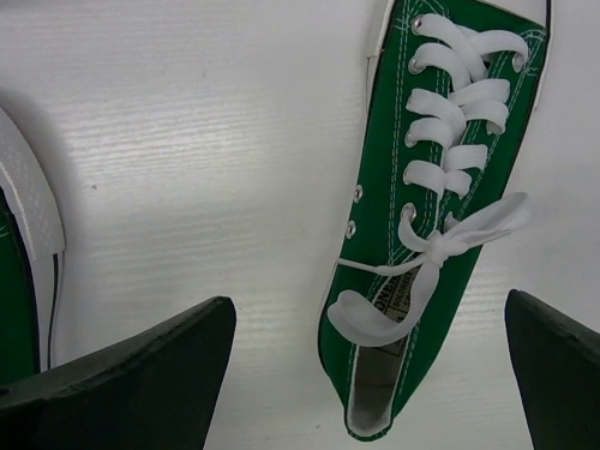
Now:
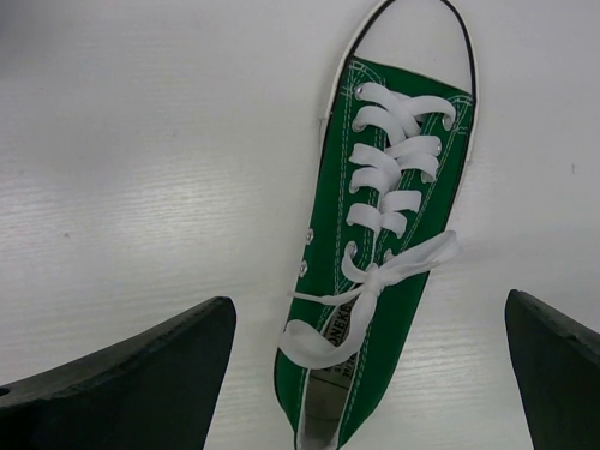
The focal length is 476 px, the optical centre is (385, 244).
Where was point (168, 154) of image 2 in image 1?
[198, 96]
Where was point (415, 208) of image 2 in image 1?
[481, 165]
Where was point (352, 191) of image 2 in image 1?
[409, 144]
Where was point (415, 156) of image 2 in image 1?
[482, 104]
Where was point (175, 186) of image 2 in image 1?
[207, 133]
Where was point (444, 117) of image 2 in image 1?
[515, 55]
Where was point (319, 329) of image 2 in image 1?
[371, 298]
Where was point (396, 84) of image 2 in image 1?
[461, 16]
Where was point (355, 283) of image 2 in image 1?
[414, 252]
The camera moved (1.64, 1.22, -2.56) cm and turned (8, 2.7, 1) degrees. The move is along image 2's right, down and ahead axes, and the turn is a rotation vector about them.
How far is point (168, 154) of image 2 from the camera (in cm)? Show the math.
Same point in image 1: (198, 96)
Lens distortion: small
Without the rotation = (198, 96) rotated by (-8, -2.7, -1) degrees = (176, 168)
Shift in y = 168 - 154 = 14 px
Pixels from centre = 168 - 244 = -76 px
Depth = (focal length * move down - pixels from centre * move ahead) / shift = (476 * 1.22 - (-76) * (-2.56)) / 14 = (580.72 - 194.56) / 14 = 386.16 / 14 = 27.6 cm
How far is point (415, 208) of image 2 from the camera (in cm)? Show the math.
Same point in image 1: (481, 165)
Lens distortion: small
Without the rotation = (481, 165) rotated by (-8, -2.7, -1) degrees = (456, 231)
Shift in x = 456 - 415 = 41 px
Pixels from centre = 456 - 385 = 71 px
Depth = (focal length * move right - pixels from centre * move ahead) / shift = (476 * 1.64 - 71 * (-2.56)) / 41 = (780.64 - (-181.76)) / 41 = 962.4 / 41 = 23.5 cm
